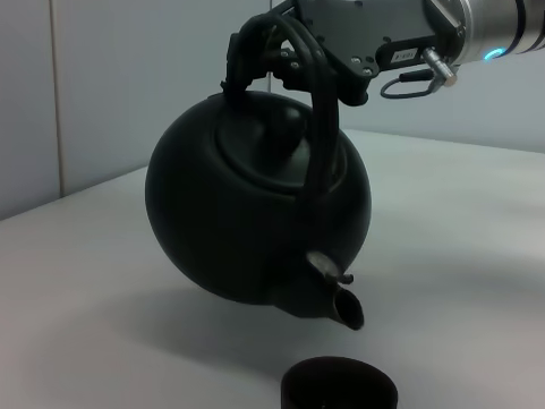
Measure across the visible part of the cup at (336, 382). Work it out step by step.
Actual size ~ 4.7 cm
Endpoints: (281, 382), (392, 382)
Size in the image = 392 - 281 = 111 px
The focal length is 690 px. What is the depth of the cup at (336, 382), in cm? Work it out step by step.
Distance = focal length * actual size / size in the image = 690 * 4.7 / 111 = 29.2 cm
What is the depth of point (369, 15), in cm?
38.4
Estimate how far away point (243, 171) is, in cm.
32.9
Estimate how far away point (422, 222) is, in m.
0.585
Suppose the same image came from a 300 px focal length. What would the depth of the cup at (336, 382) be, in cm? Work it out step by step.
Distance = focal length * actual size / size in the image = 300 * 4.7 / 111 = 12.7 cm
